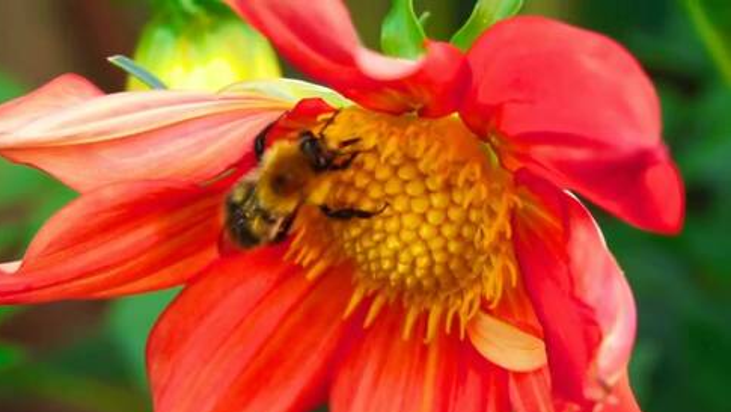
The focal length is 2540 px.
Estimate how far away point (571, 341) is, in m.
0.22
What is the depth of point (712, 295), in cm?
34.4
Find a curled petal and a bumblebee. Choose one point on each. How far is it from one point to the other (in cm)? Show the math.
Curled petal: pixel (125, 135), depth ≈ 22.7 cm
Bumblebee: pixel (284, 186), depth ≈ 23.0 cm
Gap across the image ≈ 1.5 cm
Depth gap = 23.0 - 22.7 = 0.3 cm
Straight-line distance = √(gap across the image² + depth gap²) = √(1.5² + 0.3²) = 1.5 cm
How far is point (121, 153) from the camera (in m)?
0.23
